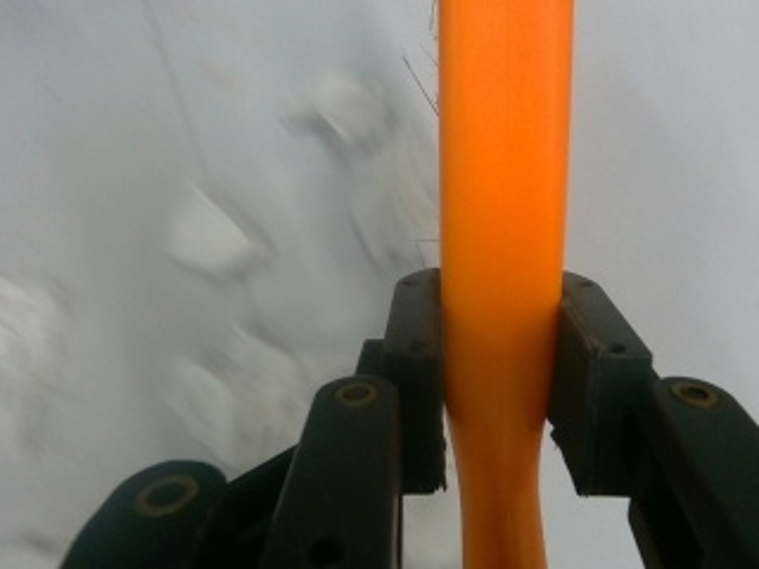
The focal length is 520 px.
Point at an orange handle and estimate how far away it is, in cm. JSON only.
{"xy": [506, 36], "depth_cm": 7.9}
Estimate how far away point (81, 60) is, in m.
0.22
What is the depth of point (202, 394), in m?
0.20
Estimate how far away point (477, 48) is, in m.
0.08
